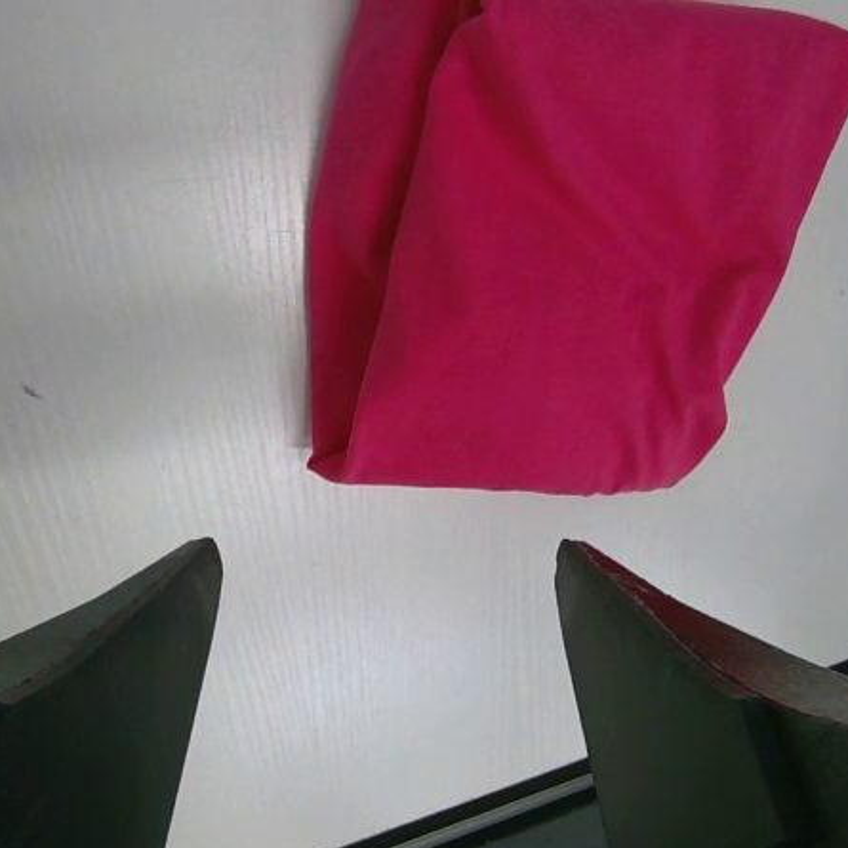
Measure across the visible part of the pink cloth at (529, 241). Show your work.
Actual size ≈ 18.4 cm
Opposite edges: (310, 231), (790, 255)
Apparent size = √((790 − 310)² + (255 − 231)²) = 481 px
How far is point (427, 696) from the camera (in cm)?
37.7
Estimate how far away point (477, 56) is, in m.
0.217
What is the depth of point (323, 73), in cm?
25.3
